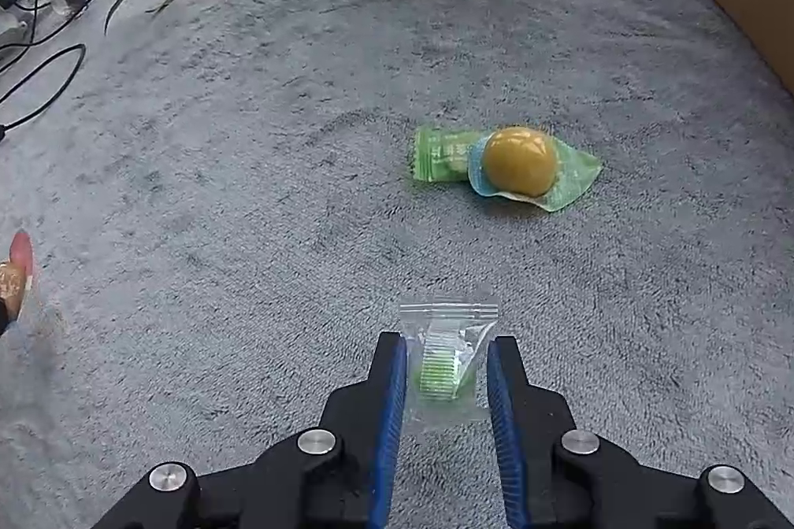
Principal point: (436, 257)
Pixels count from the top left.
Where is the yellow round snack located with respect to the camera? Answer as x, y, z in cm, with axes x right, y up, z backward.
Answer: 2.8, 2.4, -17.4
